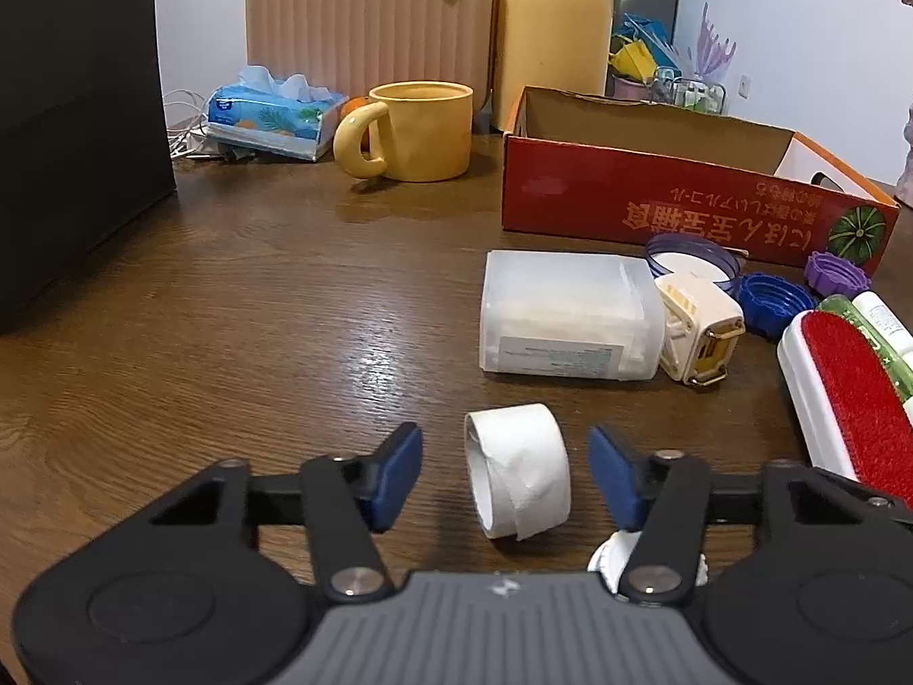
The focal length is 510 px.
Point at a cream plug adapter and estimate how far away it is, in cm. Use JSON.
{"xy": [700, 331], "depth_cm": 22.0}
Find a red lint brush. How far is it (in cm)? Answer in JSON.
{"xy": [863, 406], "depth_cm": 17.5}
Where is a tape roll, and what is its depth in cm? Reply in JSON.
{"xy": [518, 480], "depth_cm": 14.4}
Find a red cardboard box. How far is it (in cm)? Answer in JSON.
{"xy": [680, 195], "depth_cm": 33.3}
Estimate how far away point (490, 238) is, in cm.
35.5
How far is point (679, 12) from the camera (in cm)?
252.5
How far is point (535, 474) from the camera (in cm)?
14.6
